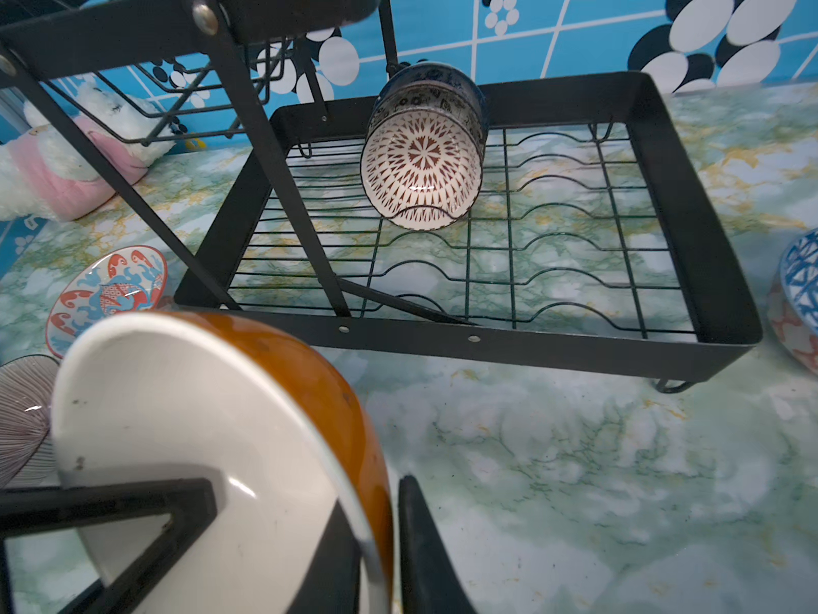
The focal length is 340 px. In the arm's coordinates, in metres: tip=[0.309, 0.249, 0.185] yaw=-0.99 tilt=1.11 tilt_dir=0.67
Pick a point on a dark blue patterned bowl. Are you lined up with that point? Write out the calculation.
Dark blue patterned bowl: at (433, 73)
Going straight down, the gripper lands at: (371, 496)
Gap right in the image ≈ 0.047 m
Gap up in the image ≈ 0.328 m
Image right, in the arm's axes = (cos(yaw), sin(yaw)) = (cos(-0.99), sin(-0.99)) = (0.549, -0.836)
Image up, in the arm's axes = (-sin(yaw), cos(yaw)) = (0.836, 0.549)
Move = gap right × image right + gap up × image up = 0.047 × (0.549, -0.836) + 0.328 × (0.836, 0.549) = (0.300, 0.141) m
Goal = tip + move = (0.309, 0.249) + (0.300, 0.141) = (0.609, 0.390) m
Distance to move = √(0.300² + 0.141²) = 0.331 m
Lined up (within 0.02 m)? 0.331 ≥ 0.02, so no
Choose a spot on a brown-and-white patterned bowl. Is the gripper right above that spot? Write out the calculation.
Brown-and-white patterned bowl: at (421, 175)
Going straight down, the gripper lands at: (371, 496)
Gap right in the image ≈ 0.030 m
Gap up in the image ≈ 0.282 m
Image right, in the arm's axes = (cos(yaw), sin(yaw)) = (cos(-0.99), sin(-0.99)) = (0.549, -0.836)
Image up, in the arm's axes = (-sin(yaw), cos(yaw)) = (0.836, 0.549)
Move = gap right × image right + gap up × image up = 0.030 × (0.549, -0.836) + 0.282 × (0.836, 0.549) = (0.252, 0.130) m
Goal = tip + move = (0.309, 0.249) + (0.252, 0.130) = (0.561, 0.379) m
Distance to move = √(0.252² + 0.130²) = 0.284 m
Lined up (within 0.02 m)? 0.284 ≥ 0.02, so no
